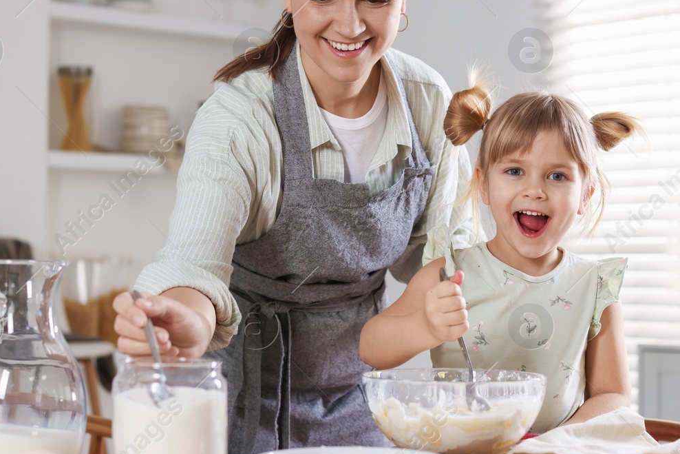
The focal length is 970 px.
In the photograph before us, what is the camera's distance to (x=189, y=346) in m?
1.08

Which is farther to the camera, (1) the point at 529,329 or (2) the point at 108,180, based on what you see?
(2) the point at 108,180

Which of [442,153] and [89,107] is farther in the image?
[89,107]

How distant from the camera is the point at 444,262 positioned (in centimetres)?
156

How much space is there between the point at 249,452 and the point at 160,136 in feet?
8.37

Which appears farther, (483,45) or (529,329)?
(483,45)

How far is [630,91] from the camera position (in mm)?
3201

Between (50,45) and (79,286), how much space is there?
0.95 meters

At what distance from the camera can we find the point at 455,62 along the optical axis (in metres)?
3.63

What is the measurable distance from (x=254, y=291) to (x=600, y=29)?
2136 mm

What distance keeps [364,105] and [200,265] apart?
48 cm

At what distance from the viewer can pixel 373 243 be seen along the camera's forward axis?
1.57m

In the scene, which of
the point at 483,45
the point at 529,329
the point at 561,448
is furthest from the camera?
the point at 483,45

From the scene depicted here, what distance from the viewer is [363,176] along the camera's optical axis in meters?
1.58

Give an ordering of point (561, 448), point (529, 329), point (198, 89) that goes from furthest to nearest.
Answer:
point (198, 89), point (529, 329), point (561, 448)

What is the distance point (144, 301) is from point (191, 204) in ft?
1.24

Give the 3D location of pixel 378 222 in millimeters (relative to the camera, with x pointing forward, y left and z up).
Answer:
(1549, -63, 8)

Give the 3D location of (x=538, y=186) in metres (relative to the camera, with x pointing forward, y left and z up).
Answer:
(1.42, -0.29, 0.06)

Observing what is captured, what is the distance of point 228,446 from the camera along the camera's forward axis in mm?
1564

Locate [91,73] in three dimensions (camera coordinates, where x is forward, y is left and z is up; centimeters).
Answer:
(384, 98, 61)

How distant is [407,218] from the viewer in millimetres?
1613

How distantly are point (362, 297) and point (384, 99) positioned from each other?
0.34m

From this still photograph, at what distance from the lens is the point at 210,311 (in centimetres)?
117
